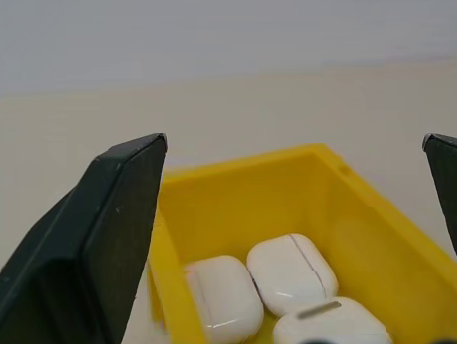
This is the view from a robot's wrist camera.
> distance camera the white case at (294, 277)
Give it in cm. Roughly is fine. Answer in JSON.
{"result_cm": 22}
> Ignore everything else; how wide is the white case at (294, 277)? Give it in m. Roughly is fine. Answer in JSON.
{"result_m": 0.04}
